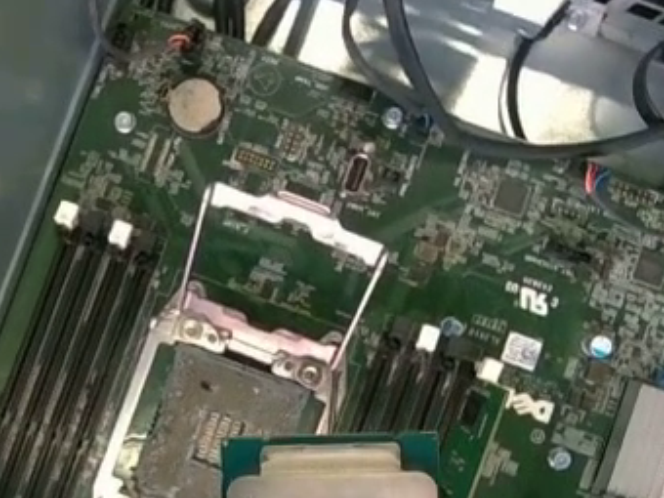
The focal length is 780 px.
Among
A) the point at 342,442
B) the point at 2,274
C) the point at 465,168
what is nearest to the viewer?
the point at 342,442

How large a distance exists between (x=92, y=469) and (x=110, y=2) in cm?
17.3

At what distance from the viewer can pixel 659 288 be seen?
29.5 centimetres

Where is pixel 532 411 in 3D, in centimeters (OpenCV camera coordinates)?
(7.4, 6.0, 29.1)

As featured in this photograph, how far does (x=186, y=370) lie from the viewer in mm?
281

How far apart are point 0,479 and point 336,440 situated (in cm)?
17.1

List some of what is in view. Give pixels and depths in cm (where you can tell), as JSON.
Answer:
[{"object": "cpu cover", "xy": [297, 209]}, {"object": "green motherboard", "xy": [530, 252], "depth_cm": 29.4}]

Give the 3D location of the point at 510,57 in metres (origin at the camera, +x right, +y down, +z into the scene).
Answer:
(0.070, -0.076, 0.309)

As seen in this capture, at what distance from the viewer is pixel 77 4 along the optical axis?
0.252 meters

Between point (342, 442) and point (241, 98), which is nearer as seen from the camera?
point (342, 442)

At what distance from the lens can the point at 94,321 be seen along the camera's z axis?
0.924 feet

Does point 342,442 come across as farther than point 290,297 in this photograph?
No

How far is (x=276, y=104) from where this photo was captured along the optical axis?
0.958 ft

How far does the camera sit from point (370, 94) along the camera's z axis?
29.3cm

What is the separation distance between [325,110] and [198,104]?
4.8 cm

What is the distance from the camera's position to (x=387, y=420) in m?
0.283

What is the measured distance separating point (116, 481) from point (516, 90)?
0.210 metres

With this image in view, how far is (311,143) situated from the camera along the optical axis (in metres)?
0.292
